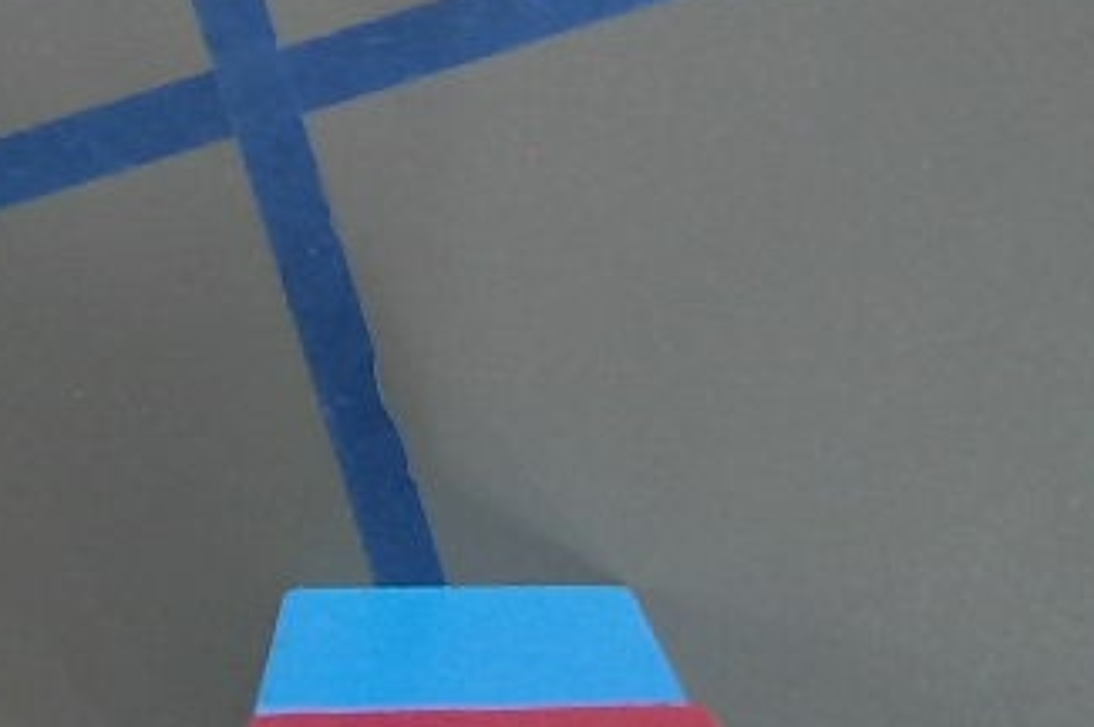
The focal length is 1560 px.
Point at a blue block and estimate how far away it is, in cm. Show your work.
Pixel: (567, 658)
Edges: (273, 651), (656, 644)
Span in pixels = sqrt((656 - 273)^2 + (651 - 644)^2) = 383 px
Physical span ≈ 4.7 cm
Depth = focal length * physical span / span in pixels = 1560 * 4.7 / 383 = 19.1 cm
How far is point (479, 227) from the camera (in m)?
0.224
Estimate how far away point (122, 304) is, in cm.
22.5
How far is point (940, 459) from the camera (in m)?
0.224
